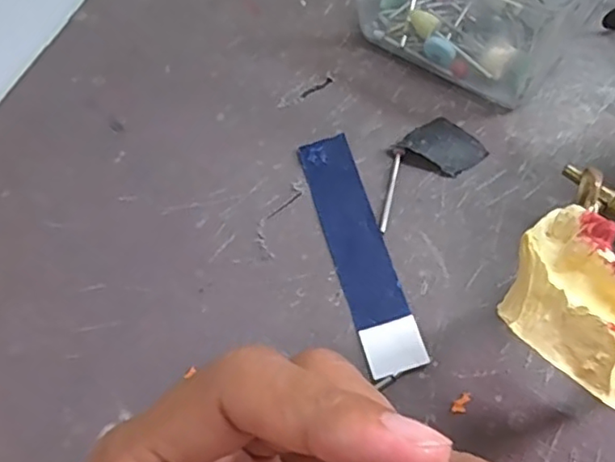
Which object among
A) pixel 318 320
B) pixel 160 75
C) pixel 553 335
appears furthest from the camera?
pixel 160 75

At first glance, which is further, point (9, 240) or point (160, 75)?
point (160, 75)

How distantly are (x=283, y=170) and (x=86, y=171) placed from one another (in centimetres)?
8.2

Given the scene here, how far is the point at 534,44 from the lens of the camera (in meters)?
0.266

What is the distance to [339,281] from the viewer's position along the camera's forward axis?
0.743 feet

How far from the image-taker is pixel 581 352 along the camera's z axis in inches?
5.30

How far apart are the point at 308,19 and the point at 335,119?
61 millimetres

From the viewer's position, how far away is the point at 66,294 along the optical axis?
0.236 m

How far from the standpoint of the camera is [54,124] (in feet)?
0.898

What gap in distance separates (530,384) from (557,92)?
0.131m

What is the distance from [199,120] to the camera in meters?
0.269

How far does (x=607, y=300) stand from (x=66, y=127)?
22.9cm

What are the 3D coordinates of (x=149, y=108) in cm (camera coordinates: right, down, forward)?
(-6.9, -5.4, 27.6)

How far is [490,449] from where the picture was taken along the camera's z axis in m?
0.193

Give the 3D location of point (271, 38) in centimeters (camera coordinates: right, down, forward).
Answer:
(-1.6, -9.0, 28.9)

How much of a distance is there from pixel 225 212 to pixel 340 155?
0.053 meters

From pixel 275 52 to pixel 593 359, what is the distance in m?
0.205

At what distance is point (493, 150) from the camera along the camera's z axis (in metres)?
0.247

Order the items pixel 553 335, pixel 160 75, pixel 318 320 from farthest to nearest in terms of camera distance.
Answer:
pixel 160 75, pixel 318 320, pixel 553 335

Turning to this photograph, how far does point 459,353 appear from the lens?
0.209 meters

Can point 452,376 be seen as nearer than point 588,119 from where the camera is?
Yes

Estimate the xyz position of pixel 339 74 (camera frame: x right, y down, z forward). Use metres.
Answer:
(0.015, -0.070, 0.275)

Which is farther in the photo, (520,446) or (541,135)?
(541,135)
